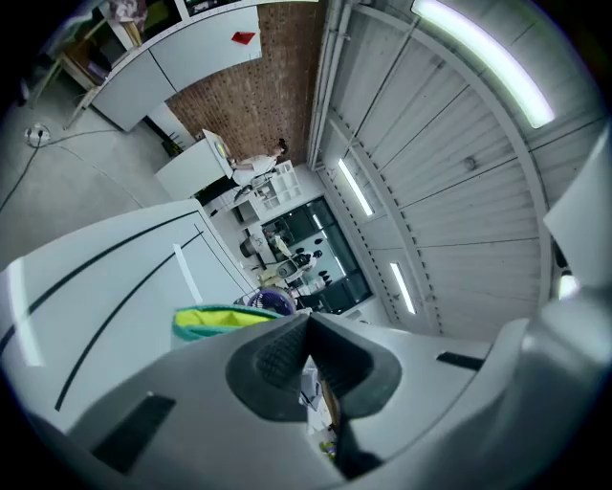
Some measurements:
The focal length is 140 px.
1. Can you tell how far the point at (297, 205) is from the camera?
Options: 3.83 meters | 2.67 meters
3.83 meters
2. Let me know the depth of the point at (419, 301).
Options: 2.48 meters | 0.79 meters | 4.38 meters | 1.40 meters
2.48 meters
3. What depth does the camera see the point at (255, 173) at?
Options: 2.75 meters | 1.84 meters
1.84 meters
4. How far does the camera sit from the point at (273, 112)?
Options: 1.92 meters | 0.97 meters
1.92 meters
5. From where this photo was taken, how far away is the point at (213, 143)?
Options: 0.77 meters | 1.22 meters
1.22 meters
6. How far is the point at (371, 176) from where the picture was taken?
Options: 2.12 meters | 0.57 meters | 1.10 meters | 0.30 meters
2.12 meters
7. What's the camera's distance to the point at (432, 216)?
Options: 1.57 meters | 0.96 meters | 2.55 meters | 0.59 meters
1.57 meters
